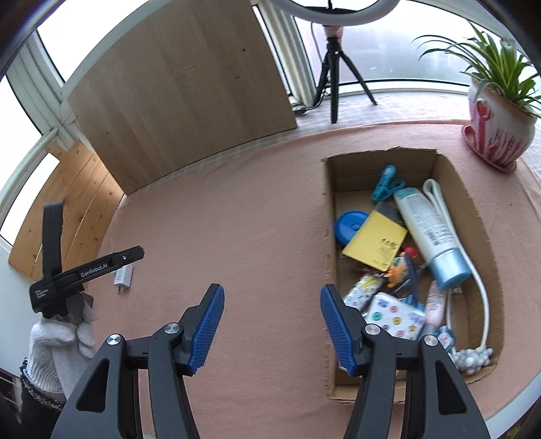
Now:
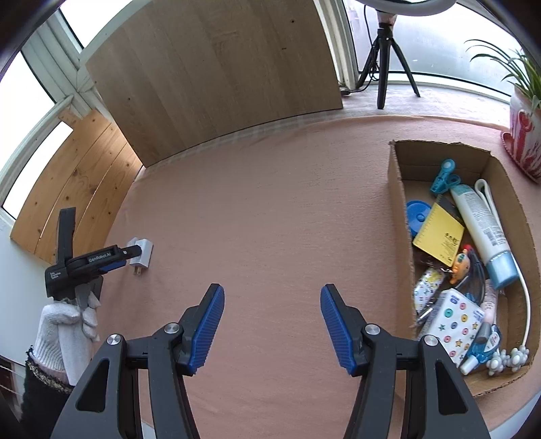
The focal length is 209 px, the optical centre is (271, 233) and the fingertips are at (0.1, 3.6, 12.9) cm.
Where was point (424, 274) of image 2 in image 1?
[359, 279]
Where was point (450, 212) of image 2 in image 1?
[390, 217]
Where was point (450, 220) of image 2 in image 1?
[389, 225]
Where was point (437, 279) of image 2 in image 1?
[373, 284]
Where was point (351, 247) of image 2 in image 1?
[291, 259]
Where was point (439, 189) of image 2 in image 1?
[379, 196]
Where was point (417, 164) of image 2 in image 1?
[358, 175]
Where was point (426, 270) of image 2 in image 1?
[362, 276]
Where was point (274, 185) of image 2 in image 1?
[230, 208]
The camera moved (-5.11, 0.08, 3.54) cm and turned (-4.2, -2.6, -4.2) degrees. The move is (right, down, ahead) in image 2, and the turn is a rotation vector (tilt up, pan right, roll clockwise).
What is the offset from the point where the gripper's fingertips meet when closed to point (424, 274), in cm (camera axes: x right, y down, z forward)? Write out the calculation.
In image 1: (359, 279)
Lens distortion: too large to triangulate
Depth by eye: about 15.7 cm
Right of the camera: about 14.5 cm
Down from the camera: about 3.9 cm
From the fingertips = (right, down, depth) - fingertips = (14.5, 3.9, 15.7) - (0.1, 3.6, 12.9) = (14.4, 0.3, 2.8) cm
Between the fingers? no
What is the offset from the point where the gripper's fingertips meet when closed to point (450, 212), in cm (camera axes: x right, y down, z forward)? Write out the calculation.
In image 1: (390, 217)
Lens distortion: too large to triangulate
Depth by eye: about 16.9 cm
Right of the camera: about 19.9 cm
Down from the camera: about -2.3 cm
From the fingertips = (right, down, depth) - fingertips = (19.9, -2.3, 16.9) - (0.1, 3.6, 12.9) = (19.8, -5.9, 4.0) cm
Between the fingers? no
